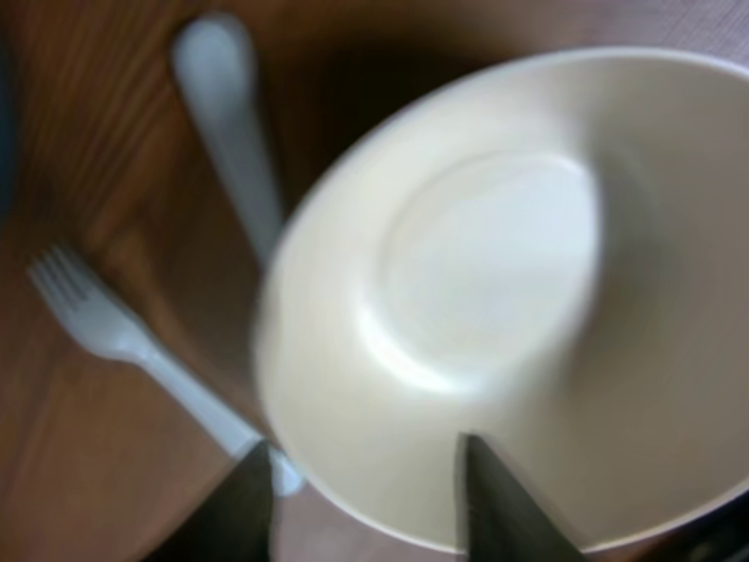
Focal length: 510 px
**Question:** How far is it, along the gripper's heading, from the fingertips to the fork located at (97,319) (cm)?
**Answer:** That'd be 10.6 centimeters.

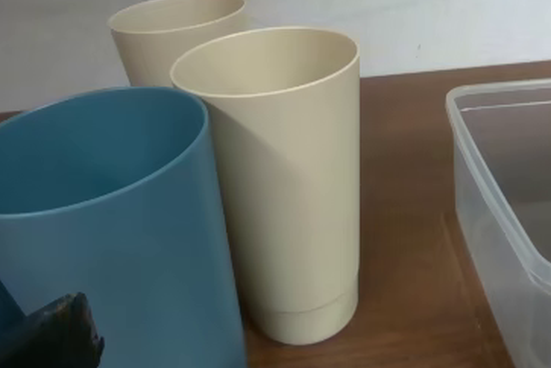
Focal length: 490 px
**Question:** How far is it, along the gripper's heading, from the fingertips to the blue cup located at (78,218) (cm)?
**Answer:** That'd be 4.9 centimeters.

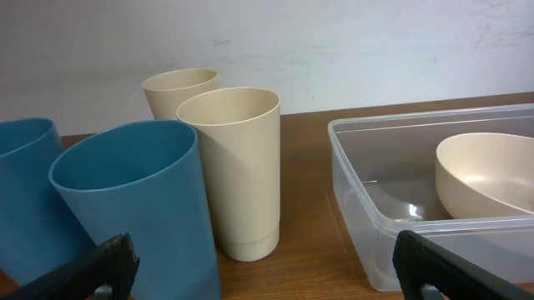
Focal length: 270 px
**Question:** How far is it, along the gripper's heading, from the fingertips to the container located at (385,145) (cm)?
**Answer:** That'd be 25.8 centimeters.

